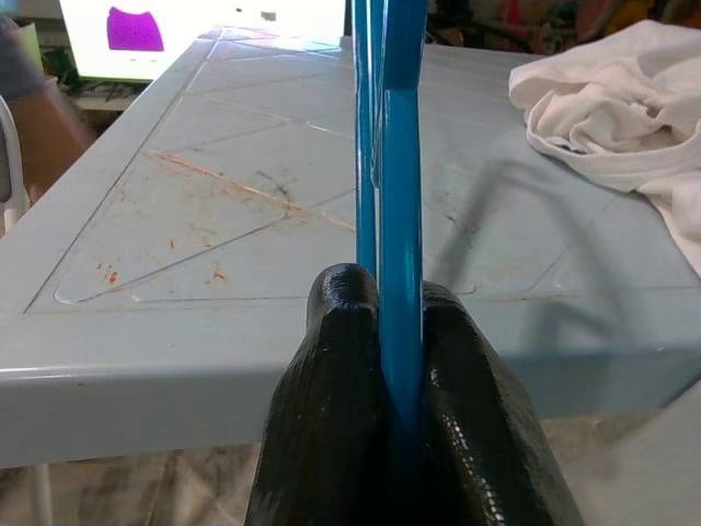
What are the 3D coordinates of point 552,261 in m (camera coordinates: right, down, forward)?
(0.098, -0.001, 0.220)

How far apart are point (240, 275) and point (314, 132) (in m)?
0.181

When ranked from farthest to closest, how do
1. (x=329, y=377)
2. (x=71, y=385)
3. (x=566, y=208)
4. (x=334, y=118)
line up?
(x=334, y=118) > (x=566, y=208) > (x=71, y=385) > (x=329, y=377)

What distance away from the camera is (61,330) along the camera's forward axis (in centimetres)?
15.4

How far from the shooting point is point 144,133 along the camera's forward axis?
303mm

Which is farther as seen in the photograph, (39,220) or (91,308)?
(39,220)

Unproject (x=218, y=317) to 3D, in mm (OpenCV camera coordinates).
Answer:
(-50, 20, 164)

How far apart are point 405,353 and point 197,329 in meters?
0.115

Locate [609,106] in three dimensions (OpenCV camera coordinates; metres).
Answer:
(0.170, -0.105, 0.296)

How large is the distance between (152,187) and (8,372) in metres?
0.125

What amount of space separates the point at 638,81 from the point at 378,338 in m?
0.321

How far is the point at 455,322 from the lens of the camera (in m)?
0.070

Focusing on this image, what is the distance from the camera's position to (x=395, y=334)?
0.064 m

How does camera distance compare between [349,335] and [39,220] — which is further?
[39,220]

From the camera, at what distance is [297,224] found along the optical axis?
224 mm

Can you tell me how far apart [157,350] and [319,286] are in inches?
3.51

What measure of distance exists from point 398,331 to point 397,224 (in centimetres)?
1.6

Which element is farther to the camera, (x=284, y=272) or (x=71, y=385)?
(x=284, y=272)

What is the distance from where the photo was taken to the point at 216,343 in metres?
0.154

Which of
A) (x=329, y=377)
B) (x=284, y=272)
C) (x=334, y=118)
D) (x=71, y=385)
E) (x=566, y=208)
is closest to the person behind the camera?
(x=329, y=377)

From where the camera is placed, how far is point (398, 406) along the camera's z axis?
0.062m

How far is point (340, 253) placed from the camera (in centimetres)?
20.7

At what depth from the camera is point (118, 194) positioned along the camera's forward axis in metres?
0.232
